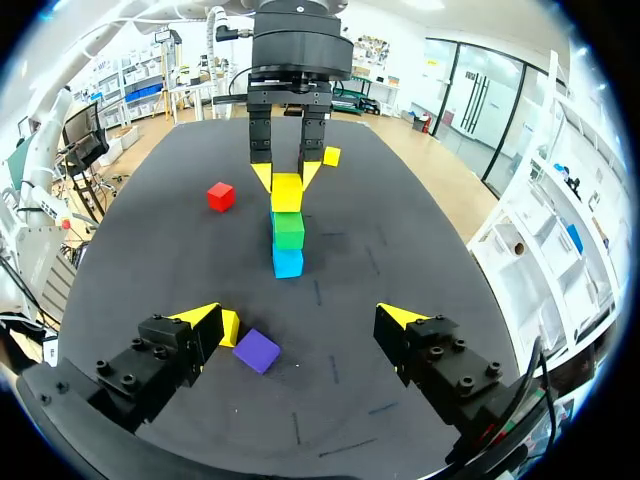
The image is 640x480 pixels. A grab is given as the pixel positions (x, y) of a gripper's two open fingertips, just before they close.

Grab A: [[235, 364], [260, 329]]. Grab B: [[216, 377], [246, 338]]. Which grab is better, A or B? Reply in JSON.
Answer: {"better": "A", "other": "finger_hits_object"}

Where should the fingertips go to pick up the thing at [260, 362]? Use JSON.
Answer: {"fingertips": [[241, 374], [274, 333]]}

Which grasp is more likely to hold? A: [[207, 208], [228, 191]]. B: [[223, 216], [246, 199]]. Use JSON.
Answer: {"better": "A", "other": "slips"}

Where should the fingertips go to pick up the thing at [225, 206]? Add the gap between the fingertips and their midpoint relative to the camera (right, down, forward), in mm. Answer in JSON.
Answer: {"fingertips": [[204, 199], [231, 211]], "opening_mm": 60, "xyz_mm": [-136, -43, 300]}

